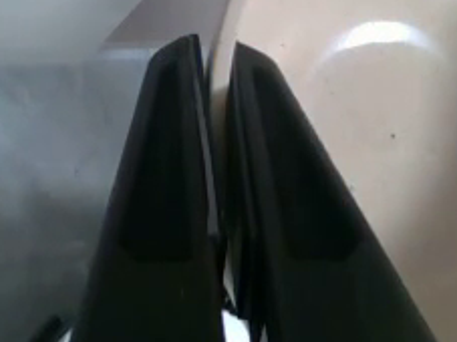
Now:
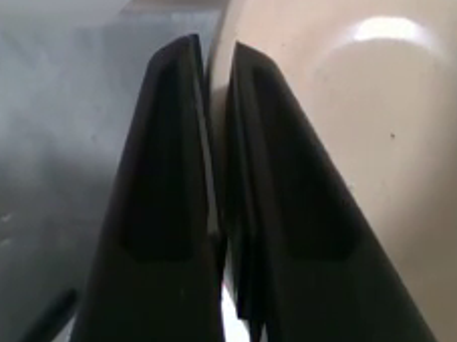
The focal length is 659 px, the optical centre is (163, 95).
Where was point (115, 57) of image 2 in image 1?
[97, 93]
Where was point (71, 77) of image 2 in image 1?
[54, 113]
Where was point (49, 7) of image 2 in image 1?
[32, 44]
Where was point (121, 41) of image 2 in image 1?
[103, 78]
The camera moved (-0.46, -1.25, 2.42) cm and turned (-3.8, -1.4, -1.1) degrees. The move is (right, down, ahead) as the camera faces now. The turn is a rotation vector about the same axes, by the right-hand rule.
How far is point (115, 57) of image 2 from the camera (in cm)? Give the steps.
Same point in image 1: (97, 93)
Lens distortion: small
Without the rotation = (97, 93) rotated by (3.8, 1.4, 1.1) degrees = (114, 48)
Parallax in y = 48 - 57 = -9 px, too small to triangulate
Depth ≈ 85.5 cm
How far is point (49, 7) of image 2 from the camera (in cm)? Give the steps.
Same point in image 1: (32, 44)
Lens distortion: small
Without the rotation = (32, 44) rotated by (3.8, 1.4, 1.1) degrees = (49, -2)
Parallax in y = -2 - 7 = -9 px, too small to triangulate
Depth ≈ 64.4 cm
